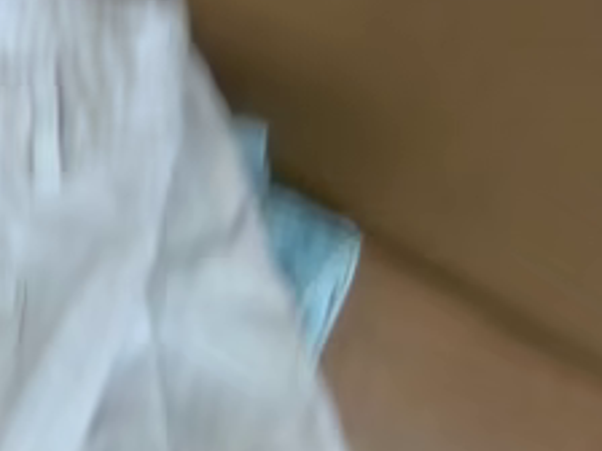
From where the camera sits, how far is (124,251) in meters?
0.298

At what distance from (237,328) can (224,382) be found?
0.076 ft

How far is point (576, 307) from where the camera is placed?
42.1 centimetres

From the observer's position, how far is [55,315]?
0.281 m

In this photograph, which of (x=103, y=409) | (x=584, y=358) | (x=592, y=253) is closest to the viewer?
(x=103, y=409)

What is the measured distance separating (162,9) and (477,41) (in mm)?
112

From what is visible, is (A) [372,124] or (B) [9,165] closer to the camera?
(B) [9,165]

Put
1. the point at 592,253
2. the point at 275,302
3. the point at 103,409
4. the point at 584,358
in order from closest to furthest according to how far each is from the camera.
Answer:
1. the point at 103,409
2. the point at 275,302
3. the point at 592,253
4. the point at 584,358

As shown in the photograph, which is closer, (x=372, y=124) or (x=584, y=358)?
(x=372, y=124)

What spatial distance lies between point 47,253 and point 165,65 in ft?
0.273

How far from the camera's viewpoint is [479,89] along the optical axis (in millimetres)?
318

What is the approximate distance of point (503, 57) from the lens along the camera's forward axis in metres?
0.299

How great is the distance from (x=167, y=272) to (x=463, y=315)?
0.597 ft

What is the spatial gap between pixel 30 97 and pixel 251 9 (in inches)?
3.54

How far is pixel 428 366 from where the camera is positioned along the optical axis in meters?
0.441

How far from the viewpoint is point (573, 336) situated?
450 mm

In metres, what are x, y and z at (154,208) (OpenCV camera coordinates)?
(-0.053, -0.006, 0.311)

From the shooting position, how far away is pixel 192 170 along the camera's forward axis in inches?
13.59

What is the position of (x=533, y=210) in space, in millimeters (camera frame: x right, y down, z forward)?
(91, -5, 368)

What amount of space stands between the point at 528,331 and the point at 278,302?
174mm

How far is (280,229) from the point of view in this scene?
375 mm

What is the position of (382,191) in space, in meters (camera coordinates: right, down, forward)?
(0.035, -0.014, 0.410)
